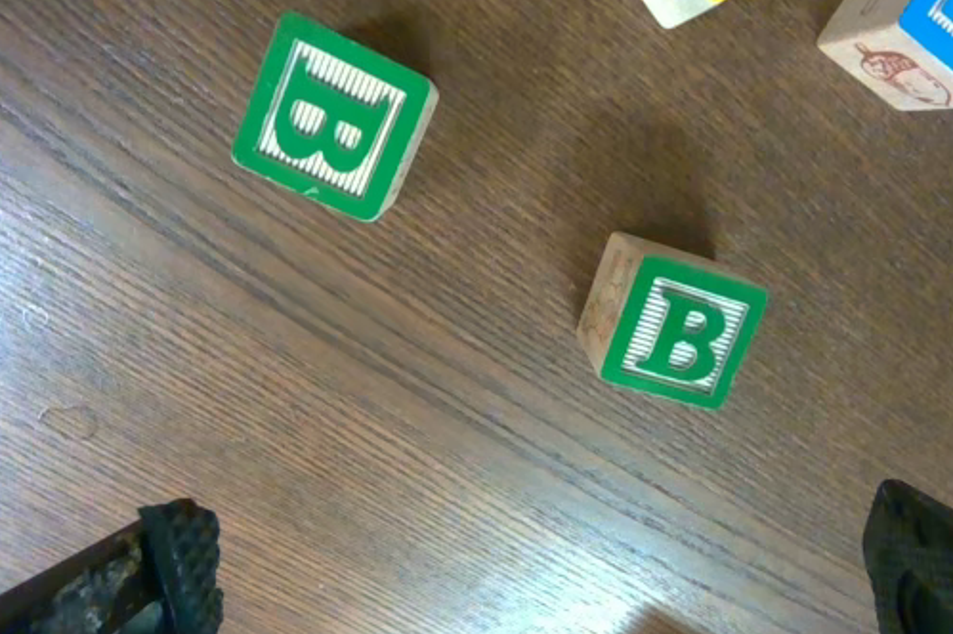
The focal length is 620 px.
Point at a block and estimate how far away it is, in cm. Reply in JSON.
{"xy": [340, 104], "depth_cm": 11.7}
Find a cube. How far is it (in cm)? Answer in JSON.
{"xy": [938, 33], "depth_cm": 12.1}
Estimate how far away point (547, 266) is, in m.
0.16
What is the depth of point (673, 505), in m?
0.18
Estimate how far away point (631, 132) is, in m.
0.15
